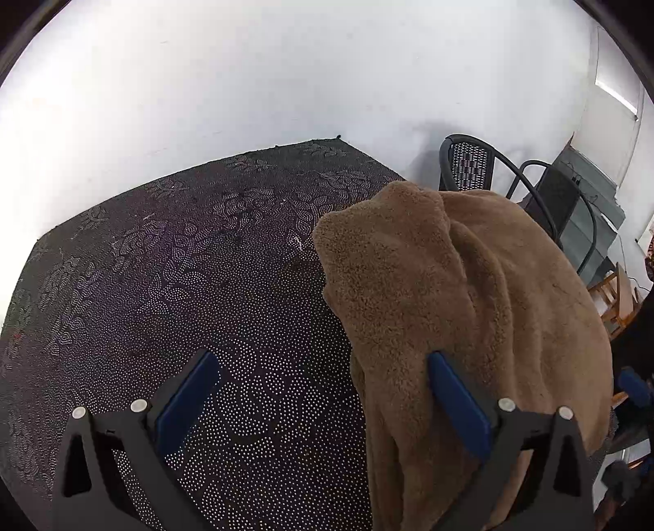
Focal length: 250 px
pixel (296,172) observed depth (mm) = 430
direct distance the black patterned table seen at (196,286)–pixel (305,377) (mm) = 147
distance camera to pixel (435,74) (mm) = 528
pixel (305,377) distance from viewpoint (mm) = 194
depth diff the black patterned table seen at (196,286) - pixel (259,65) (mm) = -123
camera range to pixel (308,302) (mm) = 241
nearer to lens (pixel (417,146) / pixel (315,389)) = pixel (315,389)
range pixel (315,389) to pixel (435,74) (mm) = 859
